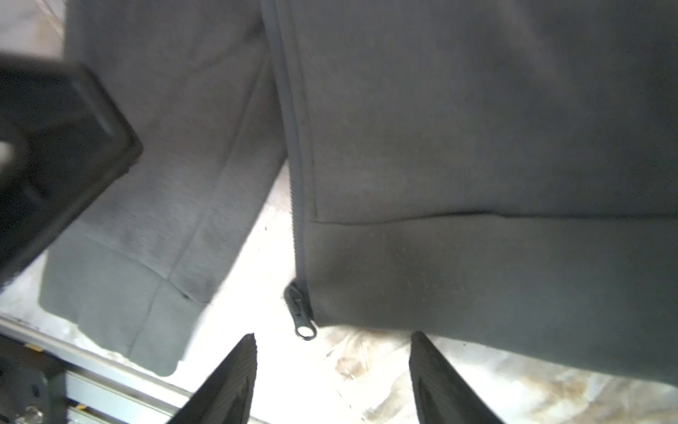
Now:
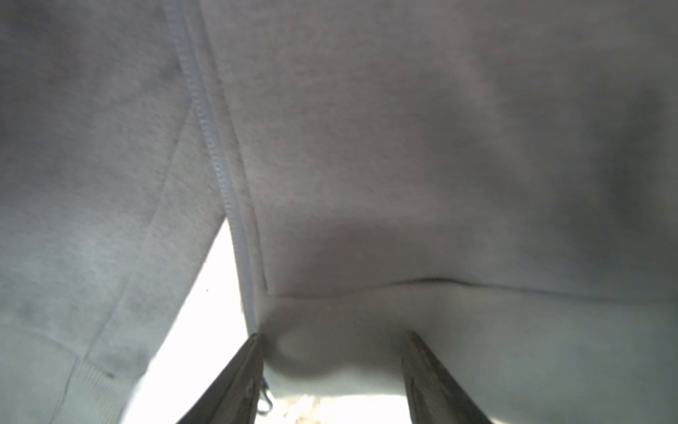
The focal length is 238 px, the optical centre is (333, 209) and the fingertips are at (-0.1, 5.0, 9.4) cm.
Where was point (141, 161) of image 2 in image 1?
[221, 112]
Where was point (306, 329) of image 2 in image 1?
[350, 254]
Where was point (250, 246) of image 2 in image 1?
[305, 174]
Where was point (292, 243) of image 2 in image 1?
[343, 171]
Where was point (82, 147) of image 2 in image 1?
[177, 103]
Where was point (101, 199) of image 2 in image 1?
[188, 146]
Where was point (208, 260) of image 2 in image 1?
[269, 197]
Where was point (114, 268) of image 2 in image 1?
[194, 205]
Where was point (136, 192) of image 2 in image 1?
[216, 139]
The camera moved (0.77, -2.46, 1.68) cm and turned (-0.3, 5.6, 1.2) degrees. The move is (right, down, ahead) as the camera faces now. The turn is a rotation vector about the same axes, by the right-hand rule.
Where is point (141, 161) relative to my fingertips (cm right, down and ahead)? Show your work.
Same point in image 1: (221, 112)
Lens distortion: small, but non-square pixels can throw off triangulation
Estimated depth ~ 8.6 cm
Right of the camera = (x - centre x) * depth / focal length = (141 - 333) * 8.6 / 238 = -6.9 cm
Down from the camera = (y - centre y) * depth / focal length = (161 - 209) * 8.6 / 238 = -1.7 cm
Offset = (right, down, depth) - fingertips = (-6.9, -1.7, 8.6) - (-0.1, 5.0, 9.4) = (-6.8, -6.7, -0.8) cm
Between the fingers? no
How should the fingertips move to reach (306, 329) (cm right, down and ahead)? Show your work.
Same point in image 1: (350, 254)
Lens distortion: small
Without the rotation = (350, 254) rotated by (0.3, -5.6, -1.2) degrees = (328, 252)
Disparity in y = 252 - 329 = -77 px
Pixels from centre = 252 - 209 = 43 px
Depth = (focal length * move down - pixels from centre * move ahead) / disparity = (238 * (-2.46) - 43 * 1.68) / (-77) = (-585.48 - 72.24) / (-77) = -657.72 / (-77) = 8.5 cm
Right of the camera ~ -1.0 cm
Down from the camera ~ 4.0 cm
Offset = (right, down, depth) - fingertips = (-1.0, 4.0, 8.5) - (-0.1, 5.0, 9.4) = (-0.9, -1.0, -0.9) cm
Between the fingers? maybe
